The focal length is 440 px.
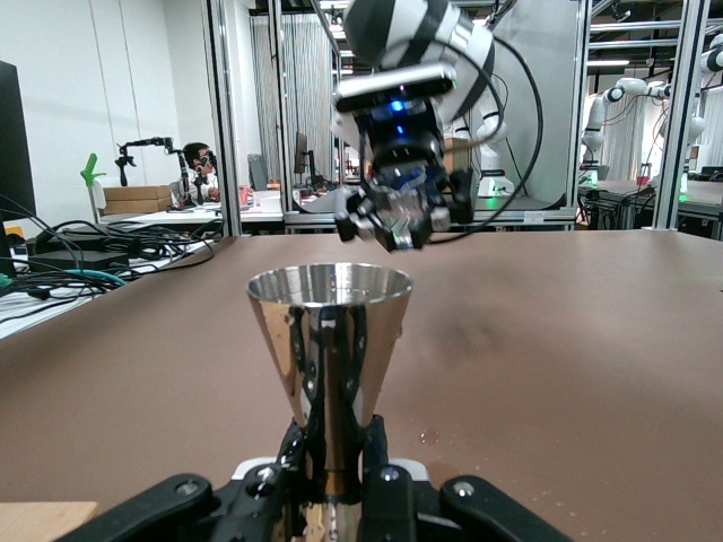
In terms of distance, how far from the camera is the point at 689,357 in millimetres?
415

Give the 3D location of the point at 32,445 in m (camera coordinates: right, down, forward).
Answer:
(-0.235, 0.120, 0.306)

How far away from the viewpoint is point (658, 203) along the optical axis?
115.9 centimetres

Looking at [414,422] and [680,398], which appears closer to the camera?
[414,422]

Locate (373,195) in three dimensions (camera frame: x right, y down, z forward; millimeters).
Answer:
(8, -75, 413)

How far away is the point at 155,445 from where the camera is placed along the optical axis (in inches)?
11.93

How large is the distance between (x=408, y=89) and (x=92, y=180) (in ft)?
7.45

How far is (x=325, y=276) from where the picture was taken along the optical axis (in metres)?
0.16

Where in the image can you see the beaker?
(398, 210)

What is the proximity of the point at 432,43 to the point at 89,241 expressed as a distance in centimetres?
84.0

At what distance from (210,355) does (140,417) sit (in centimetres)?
11.8

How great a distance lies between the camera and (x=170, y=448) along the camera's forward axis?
0.984ft

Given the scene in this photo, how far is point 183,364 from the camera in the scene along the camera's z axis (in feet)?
1.42

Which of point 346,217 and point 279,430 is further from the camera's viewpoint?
point 346,217

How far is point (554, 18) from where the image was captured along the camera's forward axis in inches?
76.18

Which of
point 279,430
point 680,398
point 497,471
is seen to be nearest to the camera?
point 497,471

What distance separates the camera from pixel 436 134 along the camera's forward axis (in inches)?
15.92

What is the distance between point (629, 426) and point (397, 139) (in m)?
0.29
